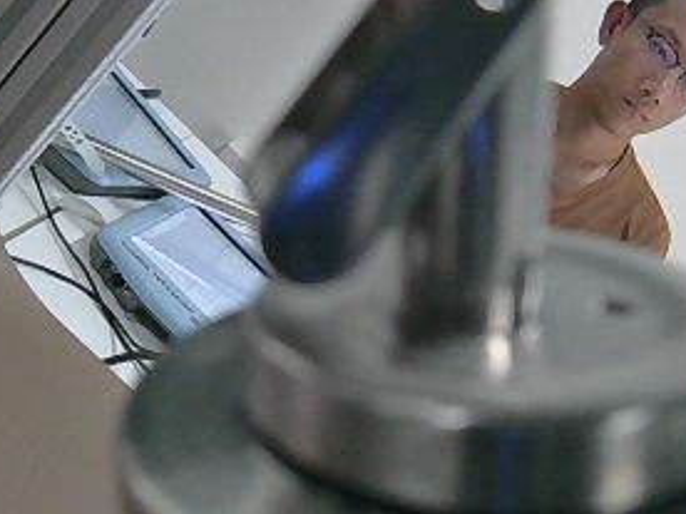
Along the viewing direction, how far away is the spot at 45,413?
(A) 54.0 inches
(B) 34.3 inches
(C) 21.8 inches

(C)

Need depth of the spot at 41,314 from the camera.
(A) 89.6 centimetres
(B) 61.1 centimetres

(B)

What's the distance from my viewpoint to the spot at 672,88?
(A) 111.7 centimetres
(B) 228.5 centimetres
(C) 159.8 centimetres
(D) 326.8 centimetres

(C)

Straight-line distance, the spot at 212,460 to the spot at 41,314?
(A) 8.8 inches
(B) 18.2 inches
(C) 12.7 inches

(B)

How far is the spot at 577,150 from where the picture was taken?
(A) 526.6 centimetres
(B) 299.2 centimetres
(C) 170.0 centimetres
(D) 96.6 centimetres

(C)

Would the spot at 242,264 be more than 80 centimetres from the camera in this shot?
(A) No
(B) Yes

(B)

